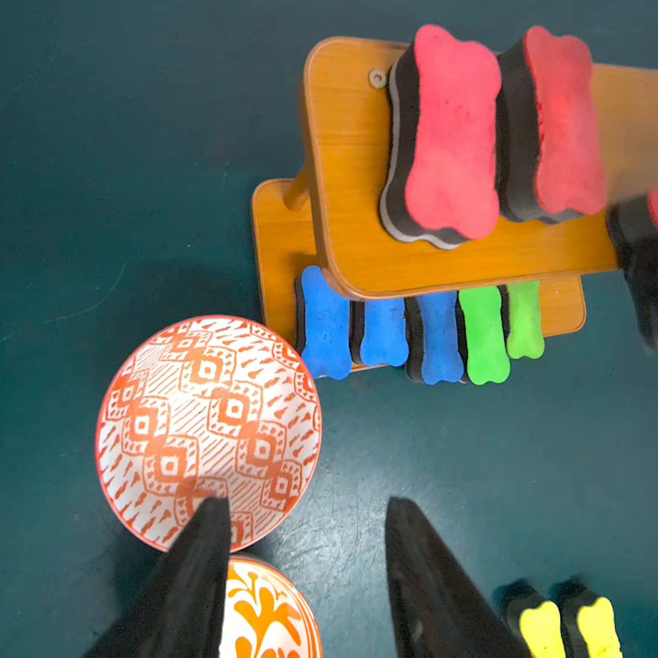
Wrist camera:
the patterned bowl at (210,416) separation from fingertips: 16.2 cm
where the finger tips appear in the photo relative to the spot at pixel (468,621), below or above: above
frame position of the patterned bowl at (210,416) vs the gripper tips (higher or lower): higher
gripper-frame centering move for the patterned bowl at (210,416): left: 6.3 cm, then down: 8.1 cm
